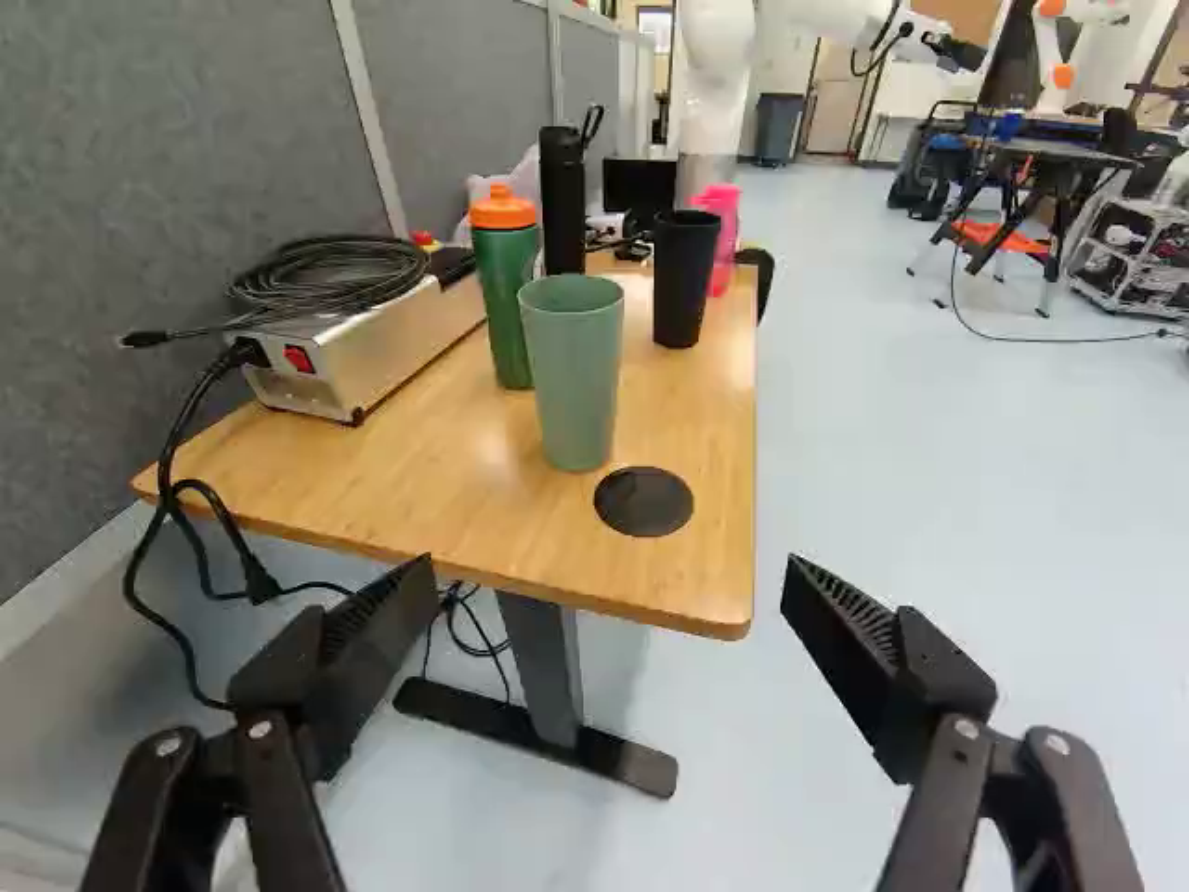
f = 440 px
Q: If your eyes travel up the frame, which of the pale green cup or the dark tumbler is the final one they meet?
A: the dark tumbler
Q: If this photo were mirrored horizontally, which would appear on the left, the dark tumbler or the dark green bottle at pixel (502, 218)?
A: the dark tumbler
Q: Placing cropped thumbnails of the dark tumbler and the dark green bottle at pixel (502, 218) side by side in their original left-to-right order, which would be at the right end, the dark tumbler or the dark green bottle at pixel (502, 218)?
A: the dark tumbler
